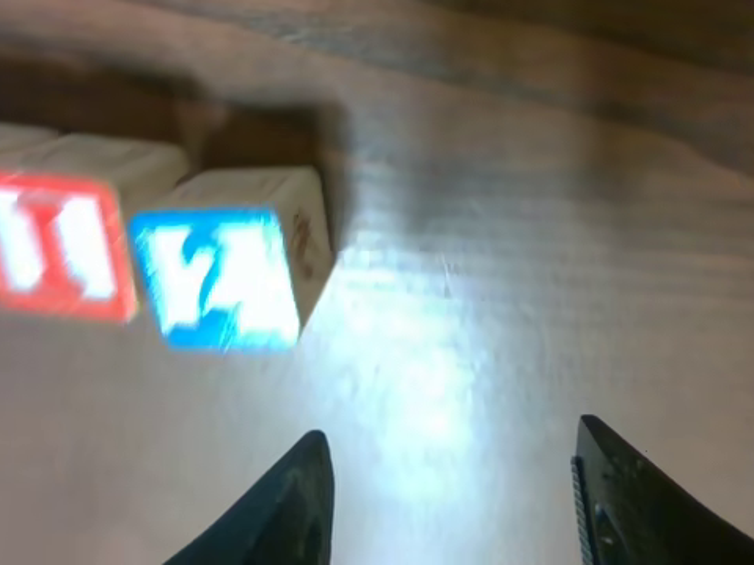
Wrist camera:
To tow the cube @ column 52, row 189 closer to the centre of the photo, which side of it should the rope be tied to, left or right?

Right.

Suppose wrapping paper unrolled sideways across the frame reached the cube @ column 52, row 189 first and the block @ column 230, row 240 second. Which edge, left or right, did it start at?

Left.

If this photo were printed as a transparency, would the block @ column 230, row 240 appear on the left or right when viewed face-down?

Right.

